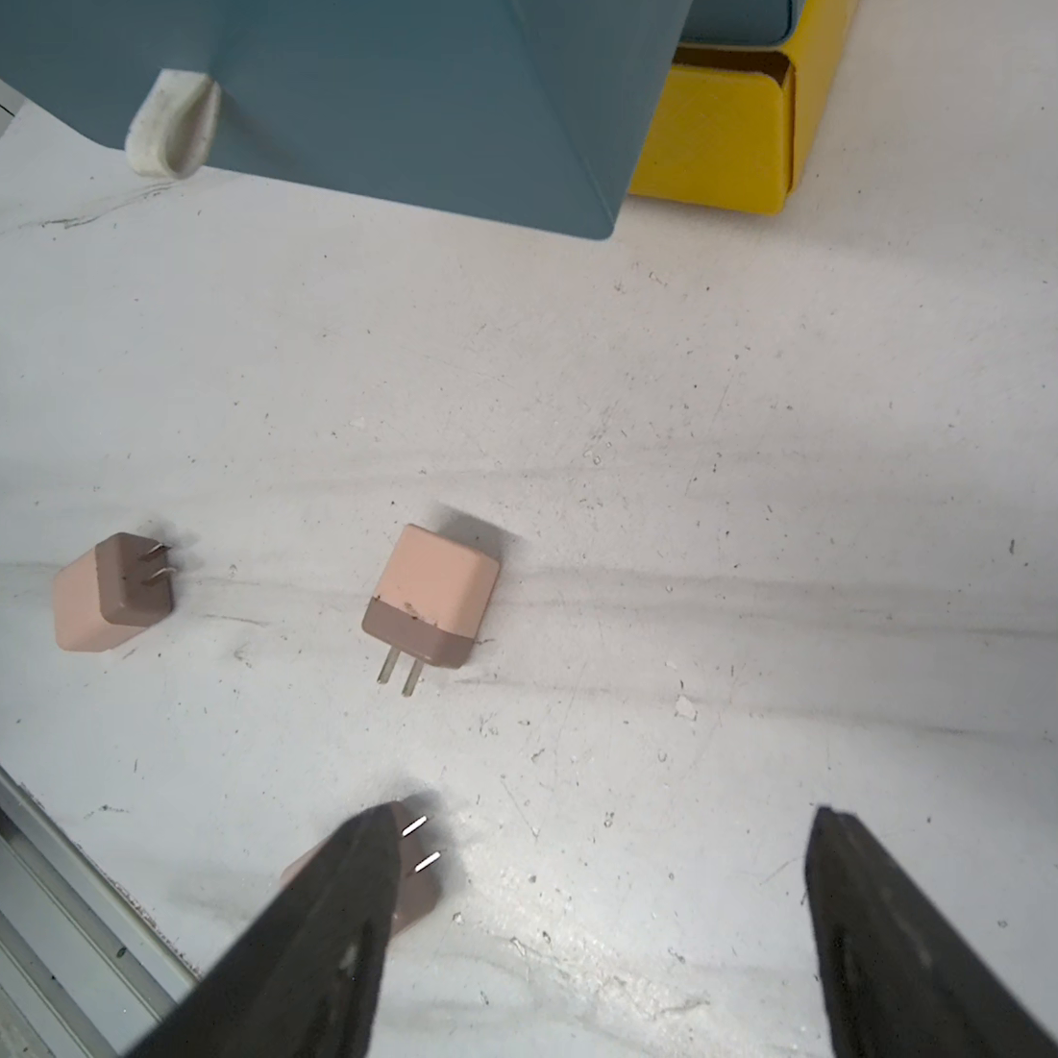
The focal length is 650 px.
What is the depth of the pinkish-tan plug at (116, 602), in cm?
29.8
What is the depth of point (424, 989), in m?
0.244
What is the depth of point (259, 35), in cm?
11.9
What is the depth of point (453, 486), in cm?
30.1
